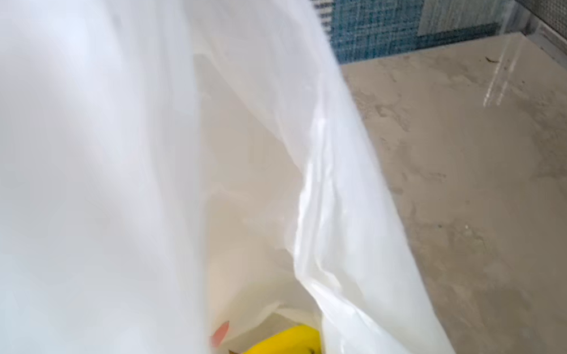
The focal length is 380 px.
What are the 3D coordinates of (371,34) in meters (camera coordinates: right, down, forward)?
(0.135, -0.211, 0.639)

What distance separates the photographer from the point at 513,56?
0.58m

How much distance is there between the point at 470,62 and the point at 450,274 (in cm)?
33.7

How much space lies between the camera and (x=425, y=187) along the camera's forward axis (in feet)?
1.42

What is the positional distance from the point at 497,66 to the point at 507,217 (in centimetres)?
25.6

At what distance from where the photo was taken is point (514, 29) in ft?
2.11

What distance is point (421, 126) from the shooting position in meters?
0.49

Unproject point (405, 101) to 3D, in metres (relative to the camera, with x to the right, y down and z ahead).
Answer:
(0.156, -0.091, 0.530)

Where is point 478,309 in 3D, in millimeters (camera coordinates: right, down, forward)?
(162, 105, 339)

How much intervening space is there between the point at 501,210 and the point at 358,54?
13.69 inches

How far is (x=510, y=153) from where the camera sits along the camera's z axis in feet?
1.50

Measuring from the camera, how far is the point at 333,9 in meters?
0.60

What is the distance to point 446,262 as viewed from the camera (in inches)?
14.53

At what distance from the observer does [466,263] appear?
1.209ft

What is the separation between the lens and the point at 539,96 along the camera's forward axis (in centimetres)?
52.2
